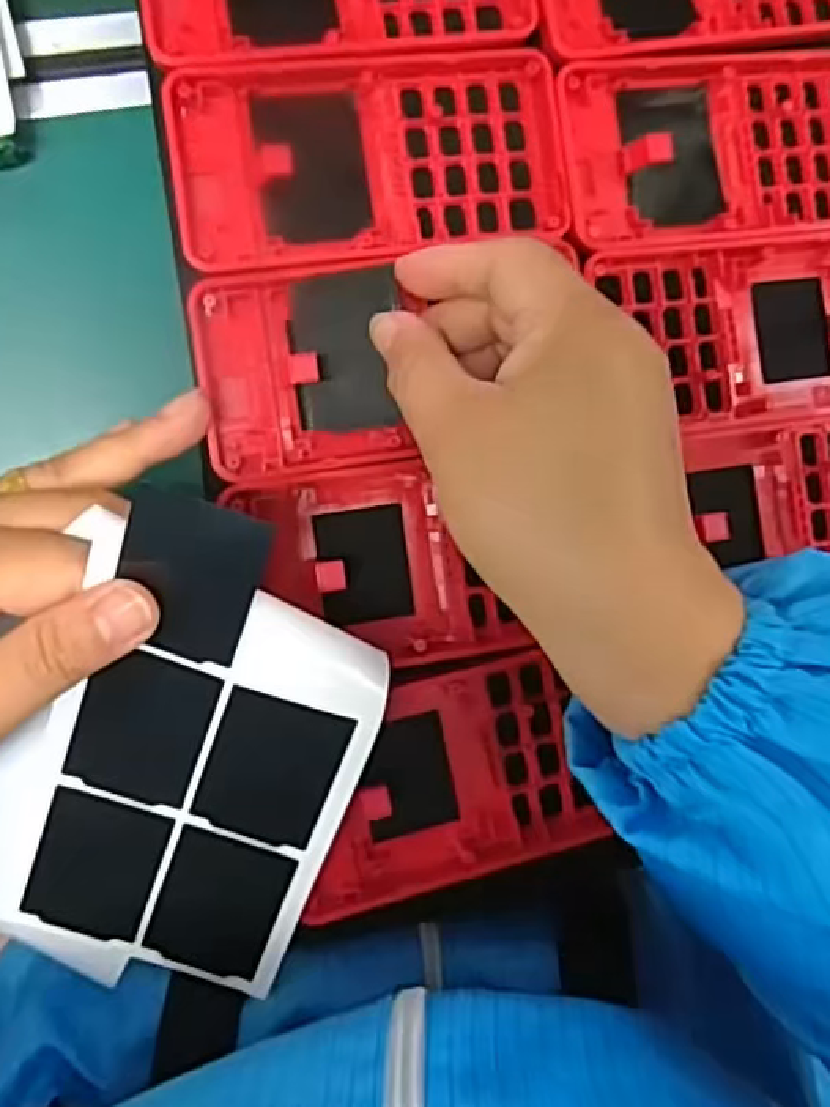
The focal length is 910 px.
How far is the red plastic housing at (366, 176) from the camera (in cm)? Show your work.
Edges: (171, 176), (560, 136)
True span ≈ 12.3 cm
Span in pixels = √((560 - 171)² + (176 - 136)²) = 391 px
Distance from the camera = focal length · true span / span in pixels = 910 · 12.3 / 391 = 28.6 cm
